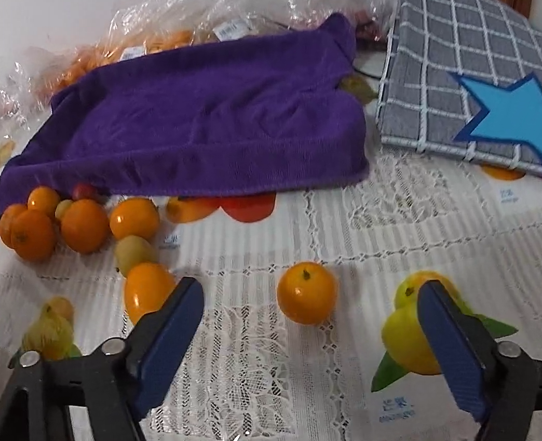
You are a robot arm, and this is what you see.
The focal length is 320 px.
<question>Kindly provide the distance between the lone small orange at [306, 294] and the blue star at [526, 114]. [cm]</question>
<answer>Roughly 25.6 centimetres.</answer>
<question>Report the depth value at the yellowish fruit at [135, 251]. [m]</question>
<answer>About 0.187 metres.</answer>
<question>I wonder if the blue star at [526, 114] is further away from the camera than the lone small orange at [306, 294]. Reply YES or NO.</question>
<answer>YES</answer>
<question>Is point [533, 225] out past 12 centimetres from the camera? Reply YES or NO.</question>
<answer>YES</answer>
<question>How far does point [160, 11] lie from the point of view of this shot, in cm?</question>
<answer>I'd estimate 39.6 centimetres.</answer>
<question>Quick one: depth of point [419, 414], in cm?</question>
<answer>I'd say 12.1 centimetres.</answer>
